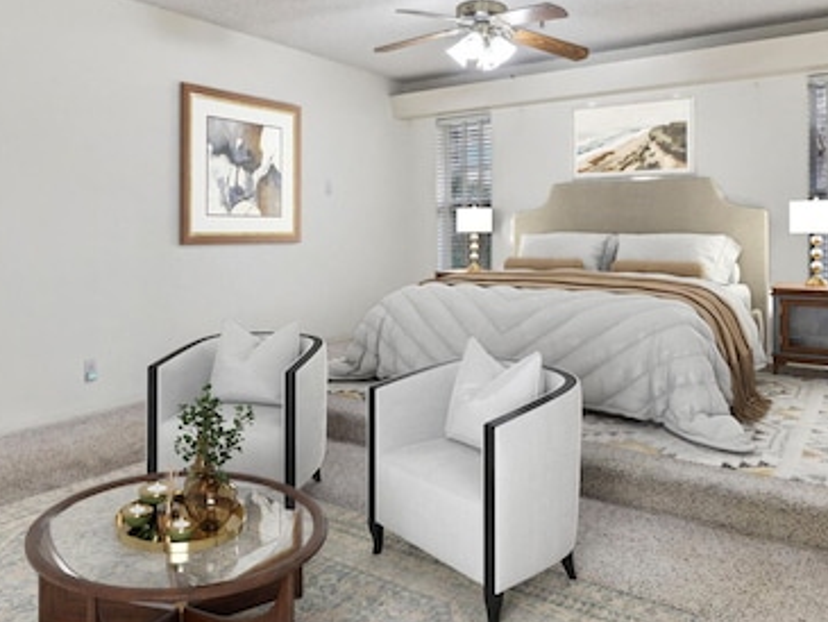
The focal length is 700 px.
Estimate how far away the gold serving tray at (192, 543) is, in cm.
189.6
